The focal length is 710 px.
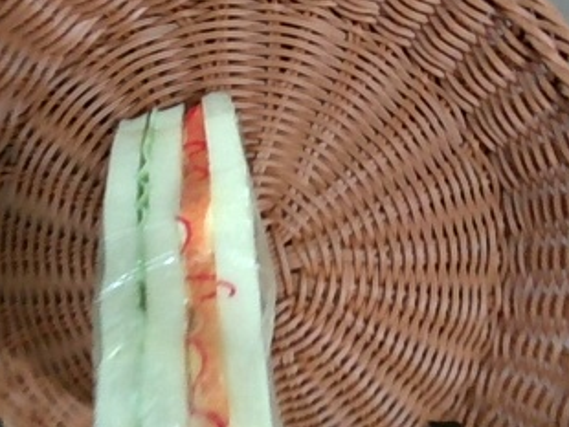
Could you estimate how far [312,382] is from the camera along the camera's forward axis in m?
0.30

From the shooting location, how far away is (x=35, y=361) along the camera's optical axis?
294 mm

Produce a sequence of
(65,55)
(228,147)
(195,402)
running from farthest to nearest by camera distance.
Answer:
(65,55), (228,147), (195,402)

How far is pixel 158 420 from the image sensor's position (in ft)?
0.62

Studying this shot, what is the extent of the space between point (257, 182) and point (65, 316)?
3.82 inches

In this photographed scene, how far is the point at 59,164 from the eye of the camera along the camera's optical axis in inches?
11.26

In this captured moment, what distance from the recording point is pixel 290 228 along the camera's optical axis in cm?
28.9

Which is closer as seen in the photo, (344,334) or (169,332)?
(169,332)

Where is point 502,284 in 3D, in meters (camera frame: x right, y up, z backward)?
(0.090, -0.030, -0.298)

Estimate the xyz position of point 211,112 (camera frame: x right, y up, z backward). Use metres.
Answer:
(-0.027, 0.037, -0.259)

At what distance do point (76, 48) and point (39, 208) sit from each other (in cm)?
6.6

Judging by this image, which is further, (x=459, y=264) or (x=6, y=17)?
(x=459, y=264)

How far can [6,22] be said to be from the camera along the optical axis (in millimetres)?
252

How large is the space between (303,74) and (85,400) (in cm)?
16.3

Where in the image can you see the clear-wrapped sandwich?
(182, 327)

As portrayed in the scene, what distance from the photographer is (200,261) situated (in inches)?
8.70

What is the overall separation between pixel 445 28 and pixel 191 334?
15.2cm

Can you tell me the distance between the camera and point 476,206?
0.969 feet
